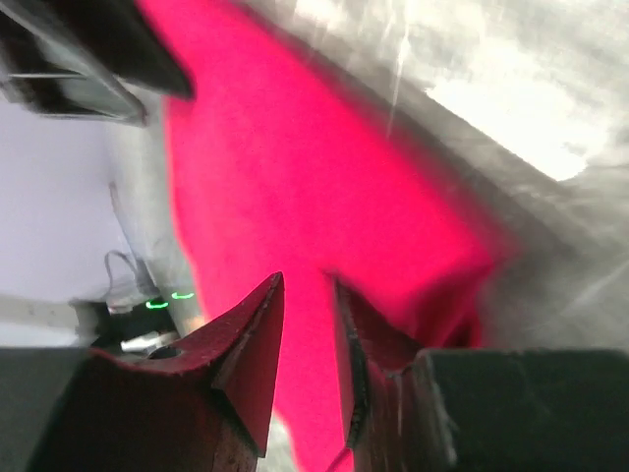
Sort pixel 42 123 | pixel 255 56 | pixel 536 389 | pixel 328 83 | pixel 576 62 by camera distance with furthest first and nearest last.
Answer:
pixel 42 123 > pixel 255 56 > pixel 328 83 > pixel 576 62 > pixel 536 389

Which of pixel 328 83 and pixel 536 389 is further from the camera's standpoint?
pixel 328 83

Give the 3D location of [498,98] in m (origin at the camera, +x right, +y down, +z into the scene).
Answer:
(0.039, -0.030, 0.085)

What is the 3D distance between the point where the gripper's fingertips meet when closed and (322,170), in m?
0.04

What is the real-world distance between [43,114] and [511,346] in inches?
10.34

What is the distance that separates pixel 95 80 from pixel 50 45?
0.092 feet

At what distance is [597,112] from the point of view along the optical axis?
0.07 metres

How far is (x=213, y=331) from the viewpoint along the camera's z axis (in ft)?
0.29

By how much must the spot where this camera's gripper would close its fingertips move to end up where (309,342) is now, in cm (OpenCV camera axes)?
(-0.1, 3.1, 2.8)

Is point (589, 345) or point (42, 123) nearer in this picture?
point (589, 345)

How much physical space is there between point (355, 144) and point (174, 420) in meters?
0.09

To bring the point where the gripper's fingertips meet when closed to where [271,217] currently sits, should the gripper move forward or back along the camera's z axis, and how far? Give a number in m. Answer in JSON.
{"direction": "forward", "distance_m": 0.028}

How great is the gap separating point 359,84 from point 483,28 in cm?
4.4

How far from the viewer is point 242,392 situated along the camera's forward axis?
0.08 meters

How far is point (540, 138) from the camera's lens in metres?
0.08

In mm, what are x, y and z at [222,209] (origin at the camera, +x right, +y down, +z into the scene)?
(-60, -14, 231)

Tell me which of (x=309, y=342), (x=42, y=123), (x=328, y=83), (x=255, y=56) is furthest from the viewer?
(x=42, y=123)

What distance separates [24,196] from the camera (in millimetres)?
692

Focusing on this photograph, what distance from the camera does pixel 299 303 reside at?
17.4 cm

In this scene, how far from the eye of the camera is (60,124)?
64.2cm

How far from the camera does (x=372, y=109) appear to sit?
119mm

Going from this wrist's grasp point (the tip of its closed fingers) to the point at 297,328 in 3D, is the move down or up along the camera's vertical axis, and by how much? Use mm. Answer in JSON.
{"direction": "down", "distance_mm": 26}

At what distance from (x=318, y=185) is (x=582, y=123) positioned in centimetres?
8.3

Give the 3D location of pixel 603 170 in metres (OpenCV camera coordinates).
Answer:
(0.053, -0.012, 0.072)

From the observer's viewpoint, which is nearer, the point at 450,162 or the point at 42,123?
the point at 450,162

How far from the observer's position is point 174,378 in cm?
4.5

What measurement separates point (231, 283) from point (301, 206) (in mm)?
122
